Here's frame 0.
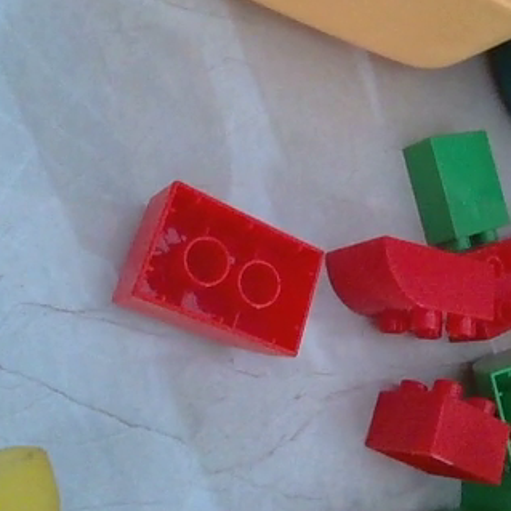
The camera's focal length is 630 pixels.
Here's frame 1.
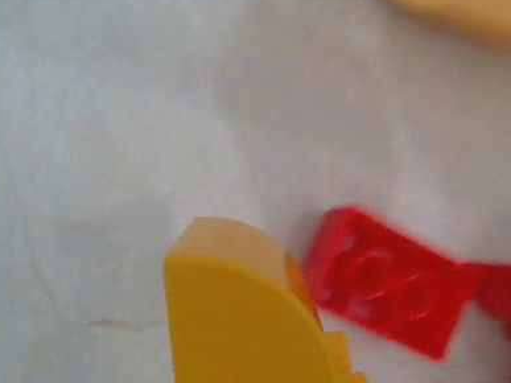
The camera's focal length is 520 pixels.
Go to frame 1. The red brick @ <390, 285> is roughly 30 mm across.
